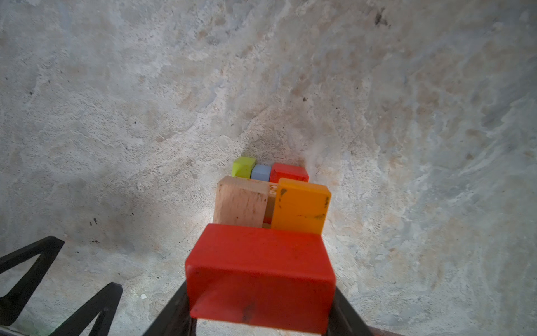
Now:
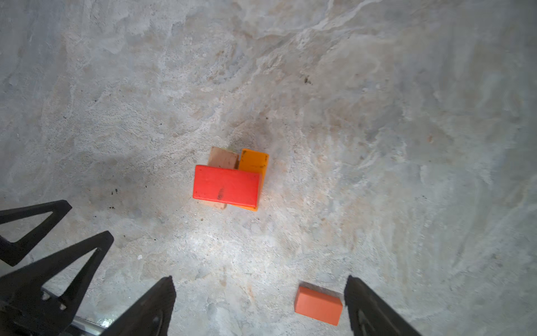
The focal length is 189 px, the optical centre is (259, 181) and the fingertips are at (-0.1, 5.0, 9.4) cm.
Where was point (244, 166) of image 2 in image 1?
[283, 219]
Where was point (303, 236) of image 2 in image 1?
[360, 272]
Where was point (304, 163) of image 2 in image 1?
[366, 170]
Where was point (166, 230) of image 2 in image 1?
[170, 266]
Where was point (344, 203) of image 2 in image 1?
[428, 227]
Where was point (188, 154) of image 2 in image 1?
[183, 167]
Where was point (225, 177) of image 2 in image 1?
[249, 256]
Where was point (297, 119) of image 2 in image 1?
[358, 98]
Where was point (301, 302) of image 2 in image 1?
out of view
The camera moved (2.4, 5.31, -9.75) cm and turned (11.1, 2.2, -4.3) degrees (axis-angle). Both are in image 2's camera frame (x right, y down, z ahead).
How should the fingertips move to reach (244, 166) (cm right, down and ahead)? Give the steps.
Same point in image 1: (283, 219)
Lens distortion: small
Corrected for the turn = (283, 219) rotated by (-11.1, -2.2, 4.3) degrees = (272, 260)
Parallax in y = 260 - 166 = 94 px
Pixels from centre = 260 - 181 = 79 px
Depth = (focal length · move down - pixels from centre · move ahead) / parallax = (189 · 5.31 - 79 · (-9.75)) / 94 = (1003.59 - (-770.25)) / 94 = 1773.84 / 94 = 18.9 cm
Right of the camera ≈ -1.5 cm
Down from the camera ≈ -1.3 cm
Offset = (right, down, depth) - fingertips = (-1.5, -1.3, 18.9) - (-0.1, 5.0, 9.4) = (-1.4, -6.3, 9.5) cm
Would closing now pinch that exact spot? no
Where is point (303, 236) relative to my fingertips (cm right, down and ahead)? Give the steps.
Same point in image 1: (360, 272)
Lens distortion: small
Corrected for the turn = (360, 272) rotated by (-11.1, -2.2, 4.3) degrees = (354, 328)
Parallax in y = 328 - 236 = 92 px
Pixels from centre = 328 - 181 = 147 px
Depth = (focal length · move down - pixels from centre · move ahead) / parallax = (189 · 5.31 - 147 · (-9.75)) / 92 = (1003.59 - (-1433.25)) / 92 = 2436.84 / 92 = 26.5 cm
Right of the camera ≈ 6.2 cm
Down from the camera ≈ 7.3 cm
Offset = (right, down, depth) - fingertips = (6.2, 7.3, 26.5) - (-0.1, 5.0, 9.4) = (6.3, 2.3, 17.1) cm
Would closing now pinch that exact spot? no
